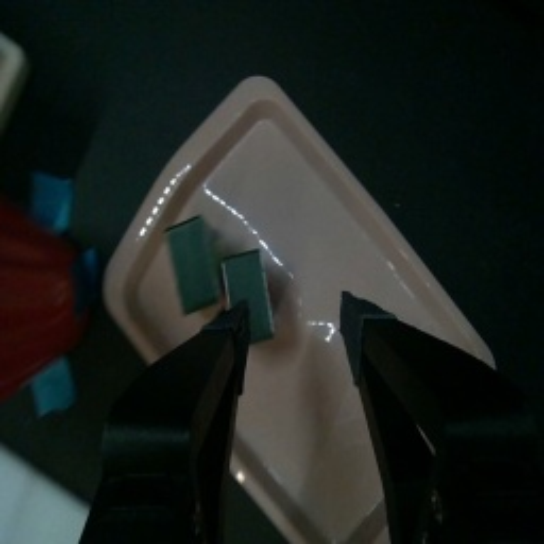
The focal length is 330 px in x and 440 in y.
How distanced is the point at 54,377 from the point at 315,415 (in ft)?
0.527

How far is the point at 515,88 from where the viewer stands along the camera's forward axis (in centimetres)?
21.6

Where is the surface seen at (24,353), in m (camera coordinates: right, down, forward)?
(-0.109, 0.026, 0.143)

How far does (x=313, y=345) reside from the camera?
20.6 centimetres

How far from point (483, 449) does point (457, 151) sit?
0.601ft

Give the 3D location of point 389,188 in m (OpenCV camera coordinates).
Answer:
(0.074, -0.041, 0.211)

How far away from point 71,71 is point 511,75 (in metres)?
0.286

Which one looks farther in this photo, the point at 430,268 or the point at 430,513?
the point at 430,268

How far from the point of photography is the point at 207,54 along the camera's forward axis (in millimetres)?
213

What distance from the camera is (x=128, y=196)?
20.8 cm

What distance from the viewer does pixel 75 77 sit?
210 millimetres

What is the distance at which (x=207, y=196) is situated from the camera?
0.208 m

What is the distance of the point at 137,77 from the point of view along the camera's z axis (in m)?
0.211

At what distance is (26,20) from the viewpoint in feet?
0.693

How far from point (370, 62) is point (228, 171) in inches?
4.20

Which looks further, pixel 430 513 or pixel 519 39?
pixel 519 39

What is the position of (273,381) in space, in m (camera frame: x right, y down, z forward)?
(-0.001, 0.050, 0.205)

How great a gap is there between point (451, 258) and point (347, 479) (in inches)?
4.84

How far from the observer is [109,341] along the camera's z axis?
0.204m

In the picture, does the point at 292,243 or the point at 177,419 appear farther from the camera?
the point at 292,243

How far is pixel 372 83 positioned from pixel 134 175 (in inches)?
6.24
